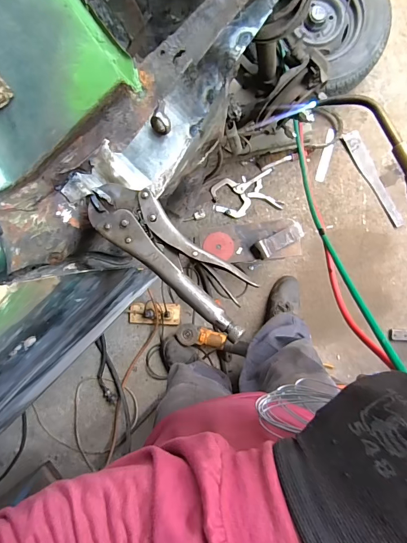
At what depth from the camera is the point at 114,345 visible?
1.37 metres

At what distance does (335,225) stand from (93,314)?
116.6 cm

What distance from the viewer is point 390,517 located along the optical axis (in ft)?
0.63

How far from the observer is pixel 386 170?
4.527 feet

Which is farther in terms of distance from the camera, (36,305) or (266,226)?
(266,226)

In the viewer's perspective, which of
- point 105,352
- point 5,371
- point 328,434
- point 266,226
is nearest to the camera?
point 328,434

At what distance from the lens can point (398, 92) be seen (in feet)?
4.58

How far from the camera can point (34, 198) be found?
342 mm

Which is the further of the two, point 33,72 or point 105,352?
point 105,352

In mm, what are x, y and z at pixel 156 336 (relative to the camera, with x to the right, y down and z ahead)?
(-190, 256, 1364)

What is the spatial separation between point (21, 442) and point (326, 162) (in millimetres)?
1660

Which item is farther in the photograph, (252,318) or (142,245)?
(252,318)

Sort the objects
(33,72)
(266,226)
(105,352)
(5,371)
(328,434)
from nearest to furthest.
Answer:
(328,434)
(33,72)
(5,371)
(266,226)
(105,352)

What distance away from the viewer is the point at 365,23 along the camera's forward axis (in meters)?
1.24

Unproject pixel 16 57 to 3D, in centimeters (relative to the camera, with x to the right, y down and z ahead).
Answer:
(-17.9, -20.4, 31.5)

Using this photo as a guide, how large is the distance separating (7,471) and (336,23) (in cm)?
213.9

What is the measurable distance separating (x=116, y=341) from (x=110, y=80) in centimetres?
117.7

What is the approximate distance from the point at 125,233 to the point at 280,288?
1067mm

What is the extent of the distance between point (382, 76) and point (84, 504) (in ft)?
5.53

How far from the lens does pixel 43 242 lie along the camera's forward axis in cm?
35.1

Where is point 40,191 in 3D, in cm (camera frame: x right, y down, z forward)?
(-17.0, -8.3, 34.8)

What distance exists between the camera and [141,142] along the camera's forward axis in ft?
1.54

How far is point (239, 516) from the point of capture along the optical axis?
21.9 cm
